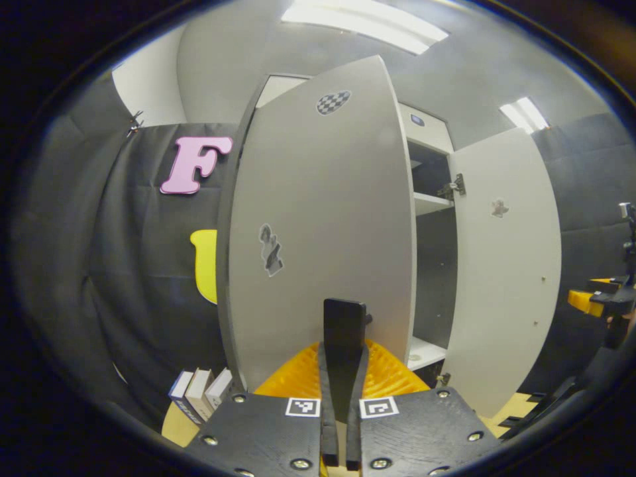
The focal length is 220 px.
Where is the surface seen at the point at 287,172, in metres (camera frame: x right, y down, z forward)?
(-0.029, -0.067, 0.182)

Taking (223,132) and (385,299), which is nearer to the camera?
(385,299)

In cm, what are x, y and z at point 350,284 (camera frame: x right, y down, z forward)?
(2.2, 3.6, 14.3)

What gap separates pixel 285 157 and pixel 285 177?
0.080 feet

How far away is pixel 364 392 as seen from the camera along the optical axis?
0.069 metres

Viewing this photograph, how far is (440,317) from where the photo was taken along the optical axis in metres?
0.363

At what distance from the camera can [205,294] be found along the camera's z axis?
0.580m

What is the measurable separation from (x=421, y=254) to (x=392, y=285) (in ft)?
1.221

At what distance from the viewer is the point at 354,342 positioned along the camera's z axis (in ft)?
0.356

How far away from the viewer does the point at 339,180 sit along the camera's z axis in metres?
0.155

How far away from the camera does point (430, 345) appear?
0.369m

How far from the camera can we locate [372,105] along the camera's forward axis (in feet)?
0.475

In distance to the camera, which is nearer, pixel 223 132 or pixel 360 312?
pixel 360 312

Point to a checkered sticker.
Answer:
(332,102)

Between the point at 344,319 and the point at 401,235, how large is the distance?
7.0 cm

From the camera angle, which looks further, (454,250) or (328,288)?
(454,250)

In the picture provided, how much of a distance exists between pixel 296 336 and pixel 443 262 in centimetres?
35.1

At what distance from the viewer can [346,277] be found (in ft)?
0.476
